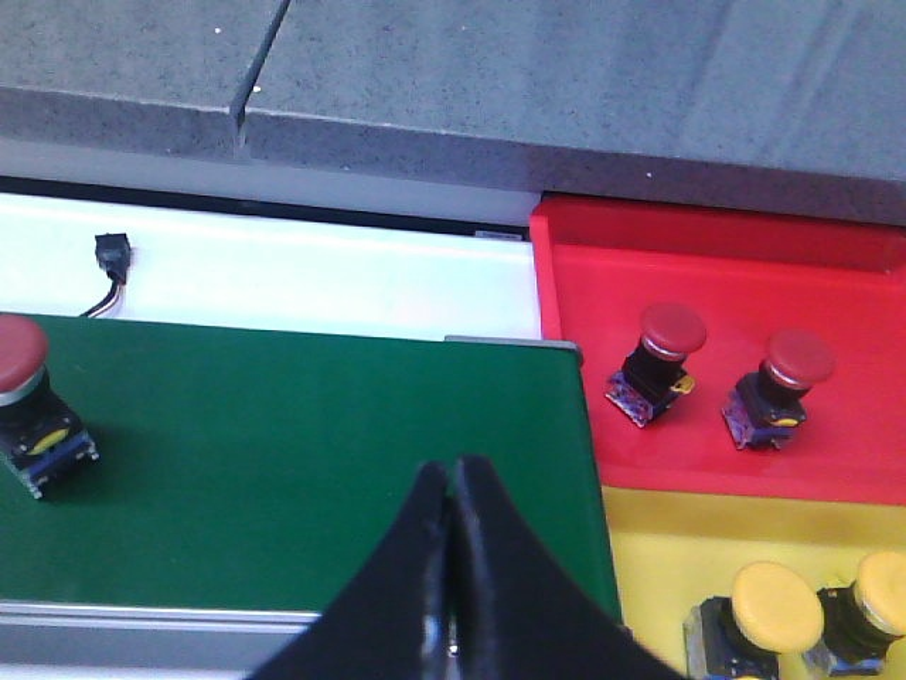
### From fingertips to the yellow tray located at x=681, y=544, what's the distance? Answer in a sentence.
The distance from the fingertips to the yellow tray located at x=681, y=544 is 0.313 m.

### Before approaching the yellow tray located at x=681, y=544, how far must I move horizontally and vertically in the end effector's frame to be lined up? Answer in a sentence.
Aligning the claw with the yellow tray located at x=681, y=544 in gripper coordinates takes 0.124 m to the right and 0.180 m down.

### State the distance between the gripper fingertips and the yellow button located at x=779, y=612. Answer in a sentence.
Distance from the claw tips to the yellow button located at x=779, y=612 is estimated at 0.236 m.

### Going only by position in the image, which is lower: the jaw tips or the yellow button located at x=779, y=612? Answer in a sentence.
In the image, the yellow button located at x=779, y=612 appears lower than the jaw tips.

